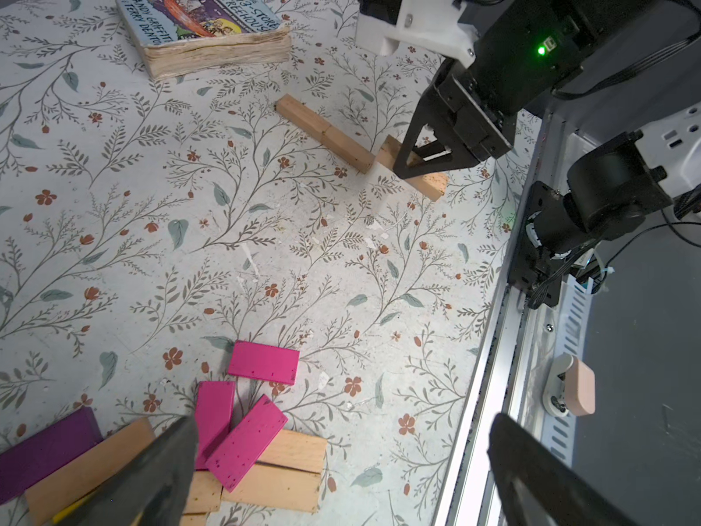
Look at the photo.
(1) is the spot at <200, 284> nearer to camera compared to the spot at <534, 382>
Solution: Yes
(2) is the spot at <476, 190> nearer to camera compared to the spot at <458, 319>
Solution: No
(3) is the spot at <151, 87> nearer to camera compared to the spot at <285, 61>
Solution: Yes
